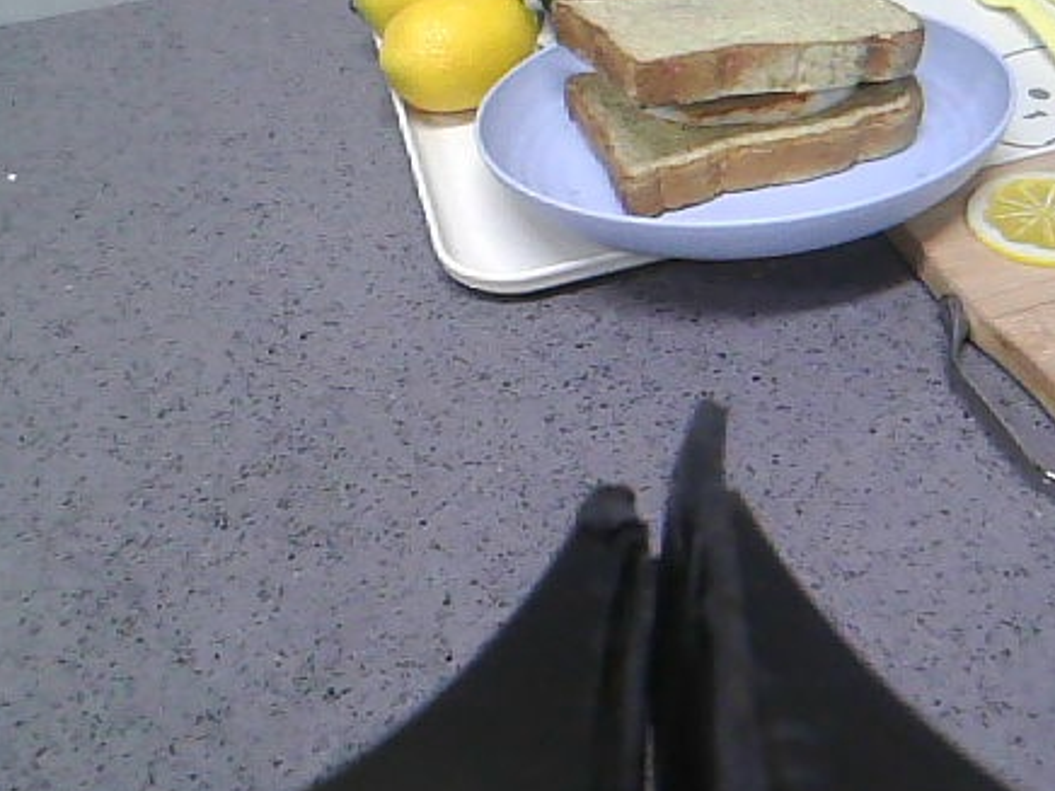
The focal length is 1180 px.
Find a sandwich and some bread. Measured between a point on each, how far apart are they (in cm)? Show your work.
Sandwich: at (719, 90), depth ≈ 44.9 cm
Bread: at (693, 44), depth ≈ 44.9 cm
Gap in the image plane ≈ 2.0 cm
Depth gap = 44.9 - 44.9 = 0.0 cm
Straight-line distance = √(gap in the image plane² + depth gap²) = √(2.0² + 0.0²) = 2.0 cm
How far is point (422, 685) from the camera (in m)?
0.34
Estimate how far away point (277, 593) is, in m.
0.36
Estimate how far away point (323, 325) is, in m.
0.46
